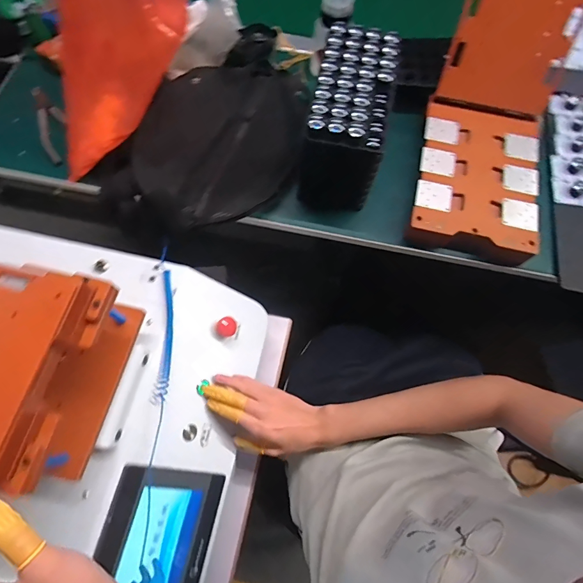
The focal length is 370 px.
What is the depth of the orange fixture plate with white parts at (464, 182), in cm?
55.7
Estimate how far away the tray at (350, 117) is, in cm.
50.6
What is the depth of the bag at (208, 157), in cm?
54.5
